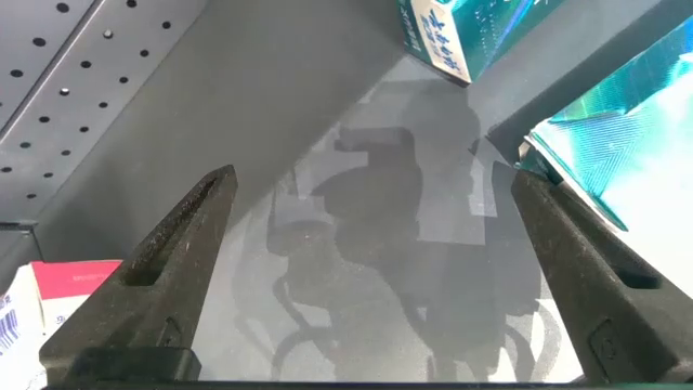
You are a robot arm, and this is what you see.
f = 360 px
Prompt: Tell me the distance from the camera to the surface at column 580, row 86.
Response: ~0.145 m

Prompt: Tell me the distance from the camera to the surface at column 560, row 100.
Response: ~0.148 m

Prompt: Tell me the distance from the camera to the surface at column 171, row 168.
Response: ~0.237 m

